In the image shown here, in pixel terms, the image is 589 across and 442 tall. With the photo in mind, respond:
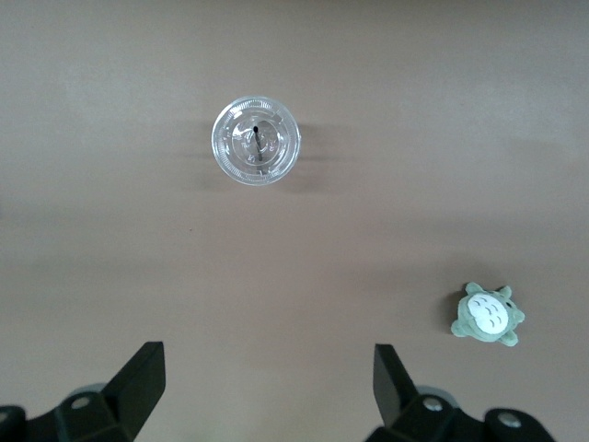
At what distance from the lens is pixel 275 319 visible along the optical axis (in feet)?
1.968

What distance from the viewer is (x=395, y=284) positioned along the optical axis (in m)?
0.589

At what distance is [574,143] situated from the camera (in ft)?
1.781

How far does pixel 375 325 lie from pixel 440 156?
0.973ft

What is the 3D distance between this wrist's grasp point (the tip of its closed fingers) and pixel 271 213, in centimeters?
40.4

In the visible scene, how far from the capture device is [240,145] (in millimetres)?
397

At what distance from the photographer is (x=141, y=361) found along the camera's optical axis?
5.12 inches

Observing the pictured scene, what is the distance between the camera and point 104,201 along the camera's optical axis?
55.3 cm

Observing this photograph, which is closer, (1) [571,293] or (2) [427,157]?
(2) [427,157]

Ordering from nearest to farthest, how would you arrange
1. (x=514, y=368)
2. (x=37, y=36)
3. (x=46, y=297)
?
(x=37, y=36)
(x=46, y=297)
(x=514, y=368)

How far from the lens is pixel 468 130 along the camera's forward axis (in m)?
0.537

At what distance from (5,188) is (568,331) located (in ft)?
3.138

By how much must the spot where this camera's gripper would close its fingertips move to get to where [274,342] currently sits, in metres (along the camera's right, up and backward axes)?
(-0.027, -0.145, -0.445)

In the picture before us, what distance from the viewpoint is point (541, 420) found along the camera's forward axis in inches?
25.64

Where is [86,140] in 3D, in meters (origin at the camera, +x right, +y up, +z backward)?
(-0.316, 0.124, -0.532)

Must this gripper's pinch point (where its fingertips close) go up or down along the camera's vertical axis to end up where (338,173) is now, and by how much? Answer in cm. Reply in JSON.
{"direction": "up", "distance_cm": 13.5}

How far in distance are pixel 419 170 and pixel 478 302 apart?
223 millimetres

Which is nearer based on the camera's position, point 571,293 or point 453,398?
point 571,293

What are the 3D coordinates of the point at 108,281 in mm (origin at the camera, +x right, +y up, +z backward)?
(-310, -97, -581)

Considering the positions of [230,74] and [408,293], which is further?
[408,293]

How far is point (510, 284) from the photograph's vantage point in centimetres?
59.2

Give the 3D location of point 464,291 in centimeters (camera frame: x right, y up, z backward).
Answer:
(28.0, -11.6, -59.3)

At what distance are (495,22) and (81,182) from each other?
0.658 m

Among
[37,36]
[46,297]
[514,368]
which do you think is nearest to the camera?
[37,36]

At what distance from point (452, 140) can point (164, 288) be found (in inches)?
20.22

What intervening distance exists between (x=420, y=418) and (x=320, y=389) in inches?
23.06

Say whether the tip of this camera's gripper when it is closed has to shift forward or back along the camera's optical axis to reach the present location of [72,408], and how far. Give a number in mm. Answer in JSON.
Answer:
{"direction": "back", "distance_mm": 62}
